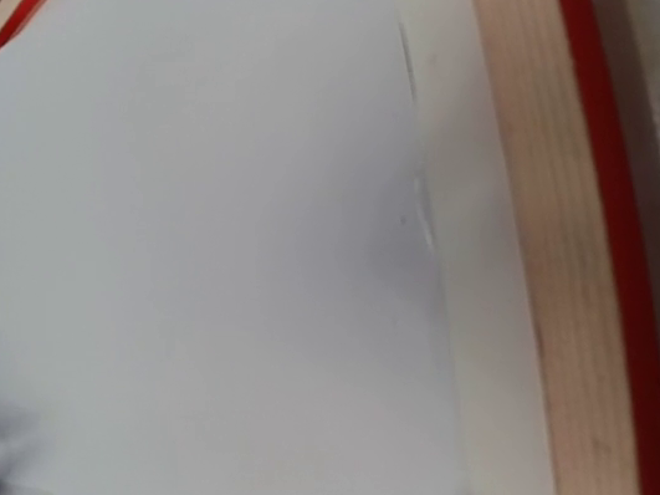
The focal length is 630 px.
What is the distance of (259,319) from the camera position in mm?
175

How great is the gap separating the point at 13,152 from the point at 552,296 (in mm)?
270

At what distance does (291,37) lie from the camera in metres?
0.165

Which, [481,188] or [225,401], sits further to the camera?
[225,401]

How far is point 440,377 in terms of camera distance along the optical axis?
139 mm

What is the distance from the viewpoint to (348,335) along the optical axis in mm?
155

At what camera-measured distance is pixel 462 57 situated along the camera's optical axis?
0.128 meters

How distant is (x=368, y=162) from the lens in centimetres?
14.9

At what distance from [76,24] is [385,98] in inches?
6.84

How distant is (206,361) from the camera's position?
0.192 metres

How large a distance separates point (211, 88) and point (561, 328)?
0.127 meters

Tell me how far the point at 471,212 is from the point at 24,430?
24.1 centimetres

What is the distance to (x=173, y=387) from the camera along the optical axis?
0.205m

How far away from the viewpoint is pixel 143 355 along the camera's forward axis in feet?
0.714

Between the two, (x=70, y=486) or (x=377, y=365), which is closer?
(x=377, y=365)

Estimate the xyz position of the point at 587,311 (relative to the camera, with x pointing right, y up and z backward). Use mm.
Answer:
(43, -11, -101)

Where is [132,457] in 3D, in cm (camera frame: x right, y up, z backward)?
(-7.4, -7.9, -22.6)

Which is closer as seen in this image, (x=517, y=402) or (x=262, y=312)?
(x=517, y=402)

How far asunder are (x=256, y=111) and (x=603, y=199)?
10.3cm

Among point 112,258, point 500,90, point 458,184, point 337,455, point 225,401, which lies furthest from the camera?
point 112,258

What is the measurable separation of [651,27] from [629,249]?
0.041 meters

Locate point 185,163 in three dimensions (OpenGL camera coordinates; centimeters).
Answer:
(-4.5, 2.6, -19.6)

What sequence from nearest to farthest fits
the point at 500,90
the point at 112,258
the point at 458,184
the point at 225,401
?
the point at 500,90, the point at 458,184, the point at 225,401, the point at 112,258
